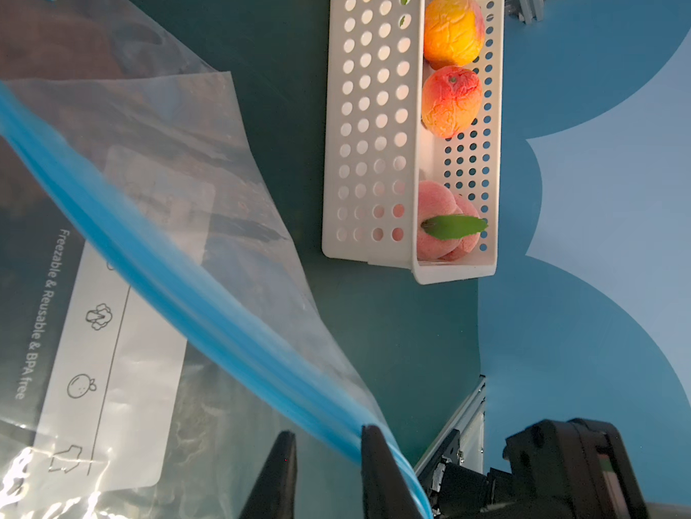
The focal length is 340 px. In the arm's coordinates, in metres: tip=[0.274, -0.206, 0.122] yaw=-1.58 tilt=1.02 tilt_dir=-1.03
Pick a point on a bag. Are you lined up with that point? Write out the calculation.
Bag: pixel (35, 396)
Where the gripper would land, going straight down: (303, 421)
Offset right in the picture ≈ -0.040 m
Offset up in the picture ≈ -0.003 m
Picture right, in the arm's axes = (cos(yaw), sin(yaw)) = (cos(-1.58), sin(-1.58)) = (-0.009, -1.000)
Picture up, in the arm's axes = (-sin(yaw), cos(yaw)) = (1.000, -0.009)
Move = offset right * picture right + offset up * picture up = -0.040 * (-0.009, -1.000) + (-0.003) * (1.000, -0.009) = (-0.003, 0.040) m
Goal = tip + move = (0.274, -0.206) + (-0.003, 0.040) = (0.271, -0.166) m
Distance to move = sqrt((-0.003)^2 + 0.040^2) = 0.040 m
Lined up (within 0.02 m)? 0.040 >= 0.02, so no
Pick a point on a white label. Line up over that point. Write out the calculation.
White label: pixel (107, 411)
Where the gripper would land, going straight down: (303, 421)
Offset right in the picture ≈ -0.016 m
Offset up in the picture ≈ -0.018 m (measured in the arm's xy plane; from this camera angle, the point appears above the landing spot)
Picture right, in the arm's axes = (cos(yaw), sin(yaw)) = (cos(-1.58), sin(-1.58)) = (-0.009, -1.000)
Picture up, in the arm's axes = (-sin(yaw), cos(yaw)) = (1.000, -0.009)
Move = offset right * picture right + offset up * picture up = -0.016 * (-0.009, -1.000) + (-0.018) * (1.000, -0.009) = (-0.018, 0.016) m
Goal = tip + move = (0.274, -0.206) + (-0.018, 0.016) = (0.256, -0.190) m
Distance to move = sqrt((-0.018)^2 + 0.016^2) = 0.024 m
Lined up already (within 0.02 m)? 0.024 >= 0.02, so no
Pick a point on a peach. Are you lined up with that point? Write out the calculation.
Peach: pixel (453, 88)
Where the gripper would land, going straight down: (303, 421)
Offset right in the picture ≈ 0.296 m
Offset up in the picture ≈ 0.197 m
Picture right, in the arm's axes = (cos(yaw), sin(yaw)) = (cos(-1.58), sin(-1.58)) = (-0.009, -1.000)
Picture up, in the arm's axes = (-sin(yaw), cos(yaw)) = (1.000, -0.009)
Move = offset right * picture right + offset up * picture up = 0.296 * (-0.009, -1.000) + 0.197 * (1.000, -0.009) = (0.194, -0.298) m
Goal = tip + move = (0.274, -0.206) + (0.194, -0.298) = (0.468, -0.504) m
Distance to move = sqrt(0.194^2 + (-0.298)^2) = 0.356 m
Lined up (within 0.02 m)? 0.356 >= 0.02, so no
